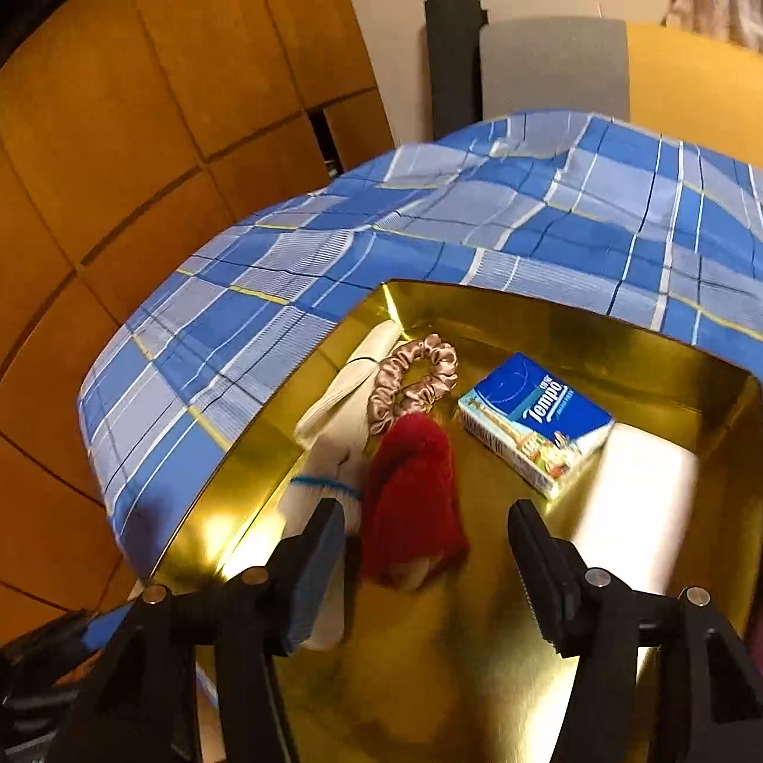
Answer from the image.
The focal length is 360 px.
### Measuring each object's horizontal distance from the right edge of the image, which is farther, the tissue pack or the red knit hat? Return JSON.
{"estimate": "the red knit hat"}

### The tissue pack would fall on which page of a book spread, right or left, if the image is printed as-is? Return JSON.
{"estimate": "right"}

